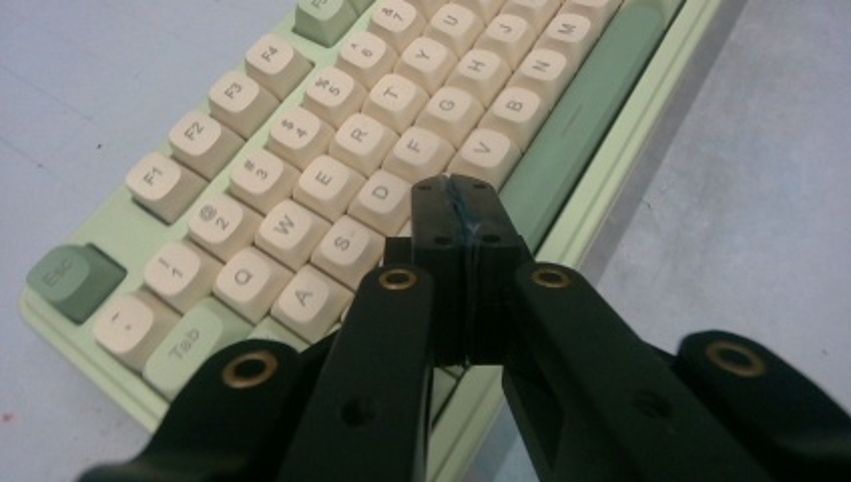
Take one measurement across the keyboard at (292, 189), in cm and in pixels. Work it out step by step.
Actual span ≈ 24.3 cm
Edges: (23, 294), (706, 28)
Span in pixels = √((706 - 23)² + (294 - 28)²) = 733 px
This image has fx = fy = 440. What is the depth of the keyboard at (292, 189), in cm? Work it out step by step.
Depth = focal length × actual span / span in pixels = 440 × 24.3 / 733 = 14.6 cm
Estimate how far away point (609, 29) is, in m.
0.15
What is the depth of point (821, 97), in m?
0.16
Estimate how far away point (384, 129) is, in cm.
14.0
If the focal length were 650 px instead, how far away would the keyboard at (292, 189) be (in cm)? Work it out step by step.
Depth = focal length × actual span / span in pixels = 650 × 24.3 / 733 = 21.5 cm
